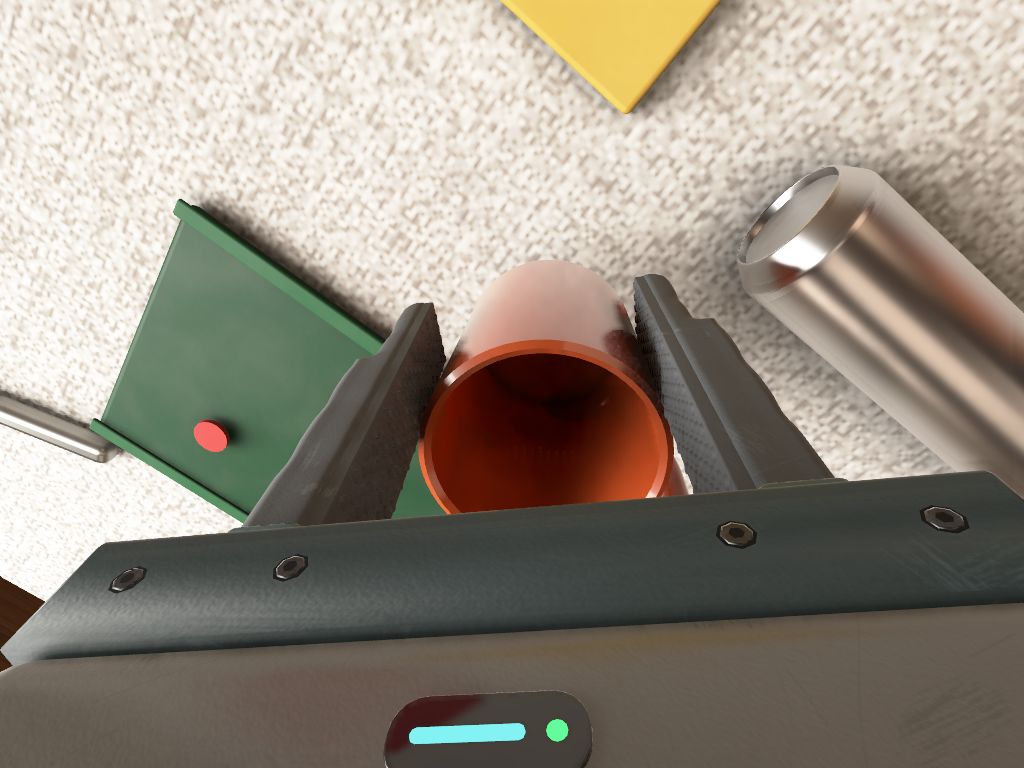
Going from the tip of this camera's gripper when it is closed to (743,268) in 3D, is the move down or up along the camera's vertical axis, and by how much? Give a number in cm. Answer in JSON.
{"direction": "up", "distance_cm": 2.6}

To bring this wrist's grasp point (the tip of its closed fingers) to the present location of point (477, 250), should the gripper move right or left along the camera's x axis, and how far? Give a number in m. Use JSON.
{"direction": "left", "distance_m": 0.027}

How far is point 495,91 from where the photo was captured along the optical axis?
0.847 ft

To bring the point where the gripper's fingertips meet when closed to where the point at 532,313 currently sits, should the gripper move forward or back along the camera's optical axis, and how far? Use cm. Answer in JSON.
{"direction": "back", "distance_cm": 3.4}

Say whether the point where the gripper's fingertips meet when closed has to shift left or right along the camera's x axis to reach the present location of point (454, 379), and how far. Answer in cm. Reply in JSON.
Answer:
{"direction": "left", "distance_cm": 2.5}

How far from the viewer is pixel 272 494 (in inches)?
4.36

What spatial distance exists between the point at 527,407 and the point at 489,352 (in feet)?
0.36

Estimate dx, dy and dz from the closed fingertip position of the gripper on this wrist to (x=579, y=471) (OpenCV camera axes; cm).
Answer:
(1.7, 5.7, 0.7)

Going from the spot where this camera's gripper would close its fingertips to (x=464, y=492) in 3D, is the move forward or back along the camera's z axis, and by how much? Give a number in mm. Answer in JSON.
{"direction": "back", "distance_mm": 19}

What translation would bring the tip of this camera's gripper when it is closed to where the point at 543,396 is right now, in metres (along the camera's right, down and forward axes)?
(0.006, 0.029, 0.058)

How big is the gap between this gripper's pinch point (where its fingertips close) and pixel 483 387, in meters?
0.05

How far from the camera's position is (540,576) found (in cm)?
6.9

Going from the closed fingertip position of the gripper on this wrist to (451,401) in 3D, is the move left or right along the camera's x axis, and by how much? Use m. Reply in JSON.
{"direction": "left", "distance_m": 0.030}

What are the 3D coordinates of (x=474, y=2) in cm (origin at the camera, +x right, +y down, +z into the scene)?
(-1.6, -16.5, 24.4)

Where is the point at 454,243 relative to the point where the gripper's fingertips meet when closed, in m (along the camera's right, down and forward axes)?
(-0.039, -0.050, 0.086)

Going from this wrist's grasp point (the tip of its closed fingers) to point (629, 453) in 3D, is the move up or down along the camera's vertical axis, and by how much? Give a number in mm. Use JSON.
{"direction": "down", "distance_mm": 48}

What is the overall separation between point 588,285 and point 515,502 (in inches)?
3.33

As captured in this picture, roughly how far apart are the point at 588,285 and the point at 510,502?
8.5 cm

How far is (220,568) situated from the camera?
0.08 meters

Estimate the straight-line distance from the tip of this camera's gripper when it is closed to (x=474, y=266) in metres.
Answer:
0.10
